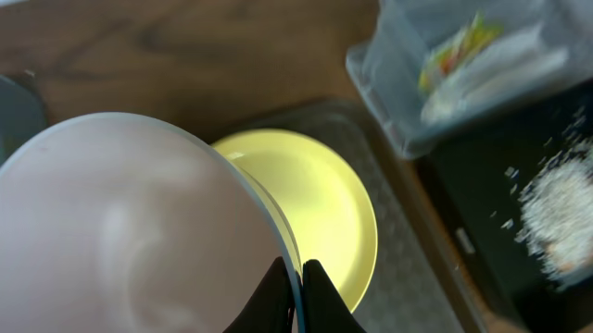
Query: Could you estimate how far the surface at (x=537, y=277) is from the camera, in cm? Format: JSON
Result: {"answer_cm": 28.9}
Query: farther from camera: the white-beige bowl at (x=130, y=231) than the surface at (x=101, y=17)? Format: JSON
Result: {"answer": false}
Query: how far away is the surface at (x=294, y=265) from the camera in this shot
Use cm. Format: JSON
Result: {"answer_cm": 8.6}
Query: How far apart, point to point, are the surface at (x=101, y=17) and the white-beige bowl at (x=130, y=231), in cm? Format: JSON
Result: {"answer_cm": 31.0}
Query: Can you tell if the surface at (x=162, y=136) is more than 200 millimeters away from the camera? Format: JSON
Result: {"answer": false}
